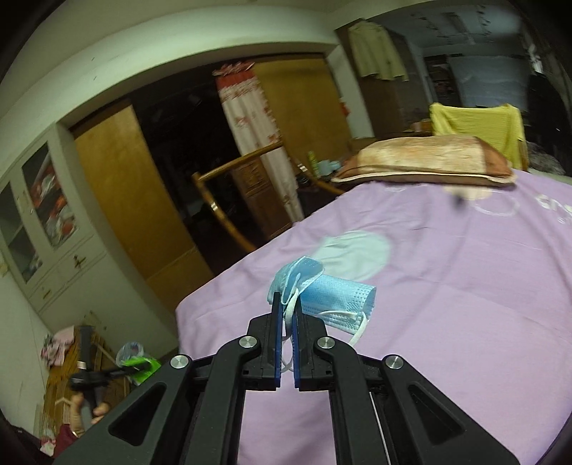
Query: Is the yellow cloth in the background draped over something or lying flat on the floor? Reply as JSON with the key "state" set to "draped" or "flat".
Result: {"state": "draped"}
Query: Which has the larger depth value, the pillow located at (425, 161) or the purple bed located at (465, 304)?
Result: the pillow
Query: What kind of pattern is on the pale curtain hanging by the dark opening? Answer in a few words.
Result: a reddish floral-looking print
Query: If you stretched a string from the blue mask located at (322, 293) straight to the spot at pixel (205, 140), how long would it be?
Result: ~356.9 centimetres
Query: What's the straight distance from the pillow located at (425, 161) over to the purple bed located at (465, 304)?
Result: ~45.9 centimetres
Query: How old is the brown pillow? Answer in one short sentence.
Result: The photo doesn't show how old the pillow is, so I can't tell.
